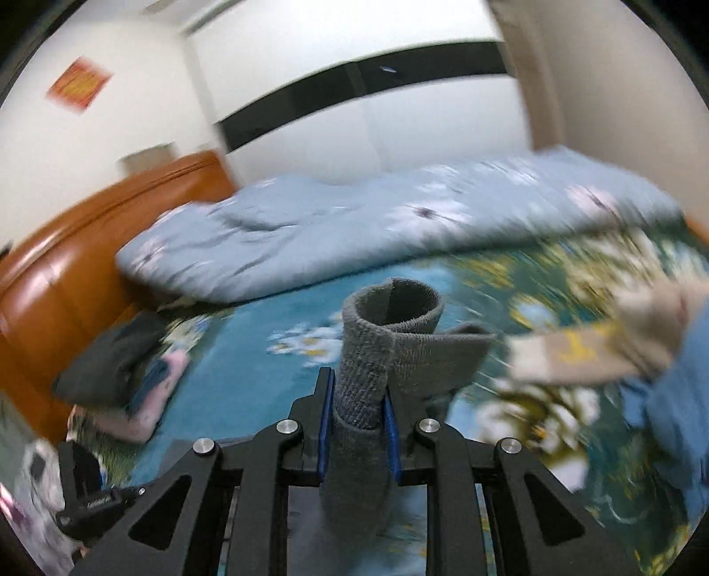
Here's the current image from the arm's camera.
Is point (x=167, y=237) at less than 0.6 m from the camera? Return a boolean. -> False
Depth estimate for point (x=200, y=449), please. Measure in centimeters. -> Its depth is about 6.3 cm.
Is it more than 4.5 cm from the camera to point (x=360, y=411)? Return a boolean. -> True
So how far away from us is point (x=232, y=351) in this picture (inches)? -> Point (x=232, y=351) sits about 21.8 in away.
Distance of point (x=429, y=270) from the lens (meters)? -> The camera is 0.545 m from point (x=429, y=270).
